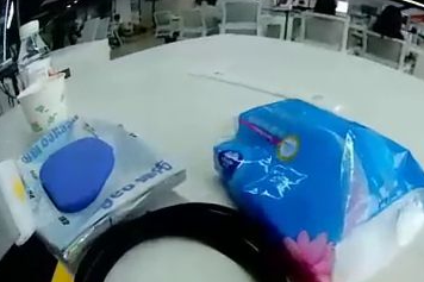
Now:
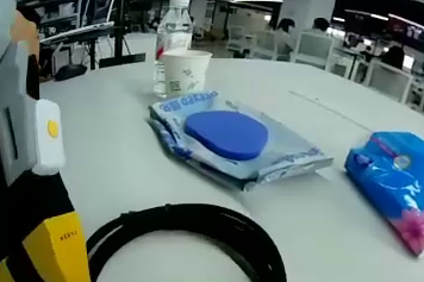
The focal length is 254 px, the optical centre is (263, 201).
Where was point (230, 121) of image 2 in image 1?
[80, 155]
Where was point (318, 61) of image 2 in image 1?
[249, 26]
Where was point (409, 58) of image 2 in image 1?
[343, 3]
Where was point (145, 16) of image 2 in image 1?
[72, 26]
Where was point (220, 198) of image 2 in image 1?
hidden
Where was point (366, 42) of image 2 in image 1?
out of view
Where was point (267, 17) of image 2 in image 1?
out of view
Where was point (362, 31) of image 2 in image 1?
out of view
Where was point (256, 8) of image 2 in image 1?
out of view
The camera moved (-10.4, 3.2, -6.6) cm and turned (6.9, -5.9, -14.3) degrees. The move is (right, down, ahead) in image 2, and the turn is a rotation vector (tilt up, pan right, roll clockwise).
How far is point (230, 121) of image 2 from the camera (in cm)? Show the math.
In image 1: (80, 155)
Lens distortion: too large to triangulate
Estimated depth: about 28.0 cm
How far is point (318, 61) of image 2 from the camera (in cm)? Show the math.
In image 1: (249, 26)
Lens distortion: too large to triangulate
Estimated depth: about 254.4 cm
